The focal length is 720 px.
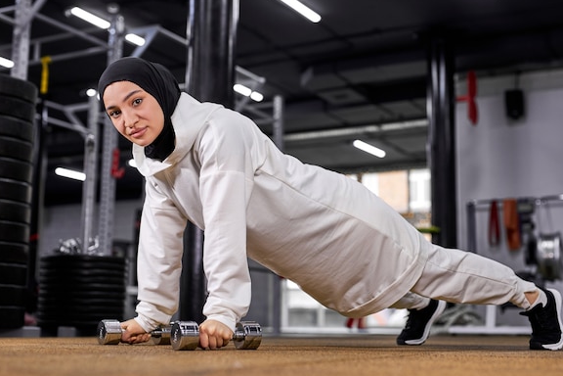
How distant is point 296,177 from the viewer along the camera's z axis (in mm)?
1837

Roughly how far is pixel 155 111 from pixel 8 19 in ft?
9.57

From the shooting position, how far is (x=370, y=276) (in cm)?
193

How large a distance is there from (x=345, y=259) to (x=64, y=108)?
16.3ft

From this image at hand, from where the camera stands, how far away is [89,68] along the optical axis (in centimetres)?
828

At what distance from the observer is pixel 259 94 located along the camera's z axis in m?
7.49

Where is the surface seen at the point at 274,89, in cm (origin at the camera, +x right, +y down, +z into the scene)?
(-9, -125, 909)

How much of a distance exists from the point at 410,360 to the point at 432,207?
5599mm

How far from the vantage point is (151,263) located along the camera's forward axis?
76.2 inches

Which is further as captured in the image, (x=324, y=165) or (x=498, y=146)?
(x=324, y=165)

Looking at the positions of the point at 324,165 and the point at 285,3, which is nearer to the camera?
the point at 285,3

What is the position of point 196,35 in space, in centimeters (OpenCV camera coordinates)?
(-47, -84, 395)

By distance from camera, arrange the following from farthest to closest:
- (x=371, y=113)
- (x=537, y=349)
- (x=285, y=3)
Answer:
(x=371, y=113), (x=285, y=3), (x=537, y=349)

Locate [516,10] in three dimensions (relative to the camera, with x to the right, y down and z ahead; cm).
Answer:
(221, -167, 671)

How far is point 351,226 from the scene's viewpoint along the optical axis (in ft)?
6.09

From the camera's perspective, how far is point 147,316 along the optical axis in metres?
1.96

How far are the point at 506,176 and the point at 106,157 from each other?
4.43 meters

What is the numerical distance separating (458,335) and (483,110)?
8.59 feet

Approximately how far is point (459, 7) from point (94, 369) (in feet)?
20.7

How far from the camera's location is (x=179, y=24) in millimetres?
7202

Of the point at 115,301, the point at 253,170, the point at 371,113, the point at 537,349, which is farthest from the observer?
the point at 371,113

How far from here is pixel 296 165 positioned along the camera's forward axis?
188 cm

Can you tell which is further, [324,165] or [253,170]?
[324,165]
